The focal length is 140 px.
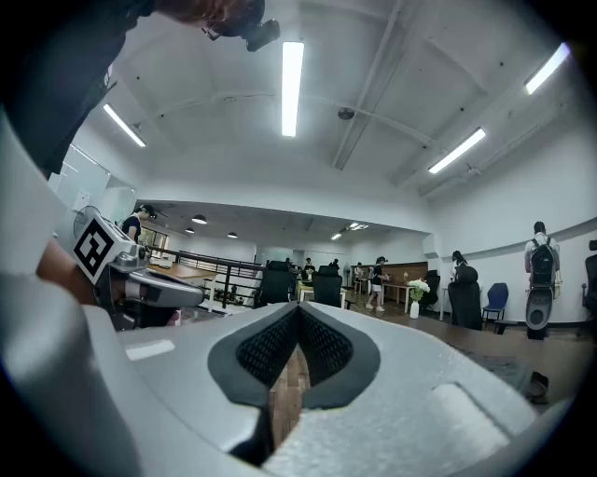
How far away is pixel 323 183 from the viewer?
110.09 inches

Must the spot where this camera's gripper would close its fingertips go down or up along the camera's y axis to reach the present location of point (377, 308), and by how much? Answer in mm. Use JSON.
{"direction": "down", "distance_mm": 2095}

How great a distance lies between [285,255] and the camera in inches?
170.82

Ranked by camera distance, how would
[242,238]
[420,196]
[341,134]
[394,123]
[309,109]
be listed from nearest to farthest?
[394,123] → [309,109] → [341,134] → [420,196] → [242,238]

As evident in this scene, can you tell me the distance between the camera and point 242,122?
83.30 inches

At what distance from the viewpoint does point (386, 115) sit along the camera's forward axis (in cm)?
161.0

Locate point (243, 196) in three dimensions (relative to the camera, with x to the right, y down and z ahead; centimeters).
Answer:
(-106.6, -68.9, 257.9)

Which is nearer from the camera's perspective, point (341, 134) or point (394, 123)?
point (394, 123)

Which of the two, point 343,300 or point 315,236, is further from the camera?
point 315,236

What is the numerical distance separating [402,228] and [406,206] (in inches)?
23.51

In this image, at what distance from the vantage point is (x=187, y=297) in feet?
0.49

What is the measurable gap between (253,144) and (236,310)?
10.806ft

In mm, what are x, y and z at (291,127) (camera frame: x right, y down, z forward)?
(-96, -1328, 1546)

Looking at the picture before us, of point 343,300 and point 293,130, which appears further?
point 343,300

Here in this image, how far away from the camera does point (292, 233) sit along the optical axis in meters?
4.49

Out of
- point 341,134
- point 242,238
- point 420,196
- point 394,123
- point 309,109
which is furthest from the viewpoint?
point 242,238

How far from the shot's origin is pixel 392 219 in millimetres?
2773

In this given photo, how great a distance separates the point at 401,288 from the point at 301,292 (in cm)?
373.4

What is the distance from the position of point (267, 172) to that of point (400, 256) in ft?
15.00

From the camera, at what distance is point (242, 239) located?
13.981ft

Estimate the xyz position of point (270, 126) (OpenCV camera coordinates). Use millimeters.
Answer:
(-529, -1927, 2193)

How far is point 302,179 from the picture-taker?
2773mm

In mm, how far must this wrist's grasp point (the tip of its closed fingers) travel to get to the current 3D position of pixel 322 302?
2132

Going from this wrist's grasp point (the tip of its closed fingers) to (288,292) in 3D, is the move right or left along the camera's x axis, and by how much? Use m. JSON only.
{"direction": "left", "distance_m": 0.157}

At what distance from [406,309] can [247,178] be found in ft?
16.05

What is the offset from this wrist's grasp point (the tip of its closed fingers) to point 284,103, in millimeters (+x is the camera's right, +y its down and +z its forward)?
(-148, -1462, 1124)

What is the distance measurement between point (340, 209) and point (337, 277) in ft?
4.33
